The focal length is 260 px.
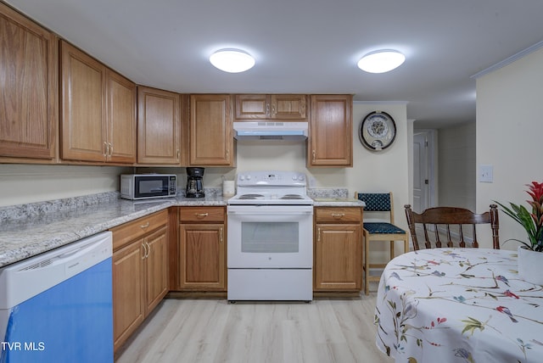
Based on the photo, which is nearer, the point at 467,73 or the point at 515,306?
the point at 515,306

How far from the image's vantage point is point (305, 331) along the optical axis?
78.3 inches

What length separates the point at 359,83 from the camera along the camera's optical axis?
7.92 ft

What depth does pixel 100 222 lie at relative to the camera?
4.82ft

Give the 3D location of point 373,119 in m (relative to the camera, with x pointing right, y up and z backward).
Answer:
(1.21, 0.74, -3.06)

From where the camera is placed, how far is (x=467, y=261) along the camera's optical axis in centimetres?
112

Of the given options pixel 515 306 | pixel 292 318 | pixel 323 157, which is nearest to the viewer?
pixel 515 306

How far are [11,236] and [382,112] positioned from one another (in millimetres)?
3307

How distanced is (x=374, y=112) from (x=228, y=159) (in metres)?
1.80

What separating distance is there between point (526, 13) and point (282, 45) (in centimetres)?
133

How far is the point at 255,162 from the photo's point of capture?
301cm

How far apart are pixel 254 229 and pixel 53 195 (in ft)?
5.09

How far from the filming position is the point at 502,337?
59 cm

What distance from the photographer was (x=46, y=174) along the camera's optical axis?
1814mm

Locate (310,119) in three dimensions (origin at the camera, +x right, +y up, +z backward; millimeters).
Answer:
(413, 653, -2701)

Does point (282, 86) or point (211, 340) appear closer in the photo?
point (211, 340)

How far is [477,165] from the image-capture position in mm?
2285

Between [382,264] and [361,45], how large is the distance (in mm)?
2385

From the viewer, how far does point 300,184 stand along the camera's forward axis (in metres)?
2.90

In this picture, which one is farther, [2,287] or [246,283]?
[246,283]

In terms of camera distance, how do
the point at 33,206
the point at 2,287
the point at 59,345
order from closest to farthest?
the point at 2,287
the point at 59,345
the point at 33,206

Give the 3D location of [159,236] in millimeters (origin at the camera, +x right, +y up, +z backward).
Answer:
(-958, -467, -2199)

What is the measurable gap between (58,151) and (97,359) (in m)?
1.22
